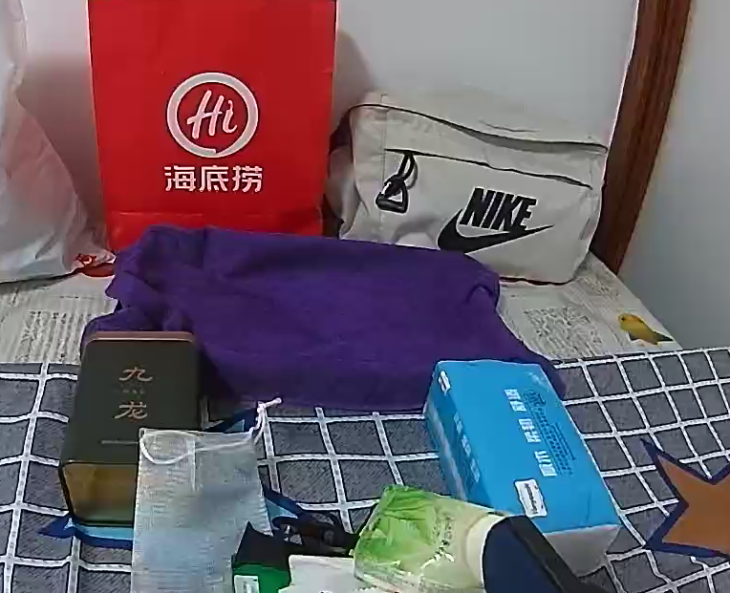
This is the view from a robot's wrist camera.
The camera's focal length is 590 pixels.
(1) I want to know how far the grey Nike bag at [475, 182] is from the camera.
A) 3816 mm B) 2081 mm C) 1134 mm D) 619 mm
Solution: D) 619 mm
(2) Is point [506, 190] more in the foreground than the dark tea tin at [132, 424]?
A) Yes B) No
Solution: B) No
(3) depth of the green tissue pack at [416, 543]
A) 268 mm B) 550 mm
Solution: A) 268 mm
